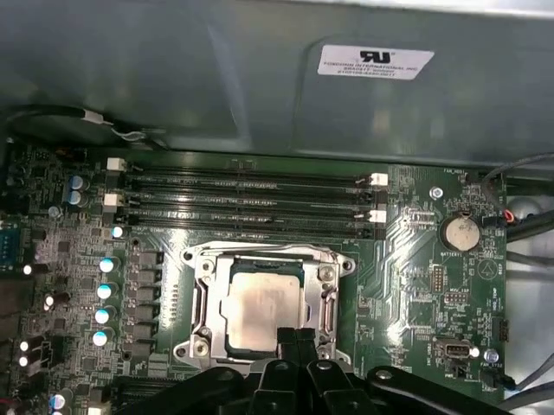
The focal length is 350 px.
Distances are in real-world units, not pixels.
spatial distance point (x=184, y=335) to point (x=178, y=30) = 6 inches
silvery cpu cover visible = Yes
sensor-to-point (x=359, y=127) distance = 6 inches
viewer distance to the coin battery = 8 inches
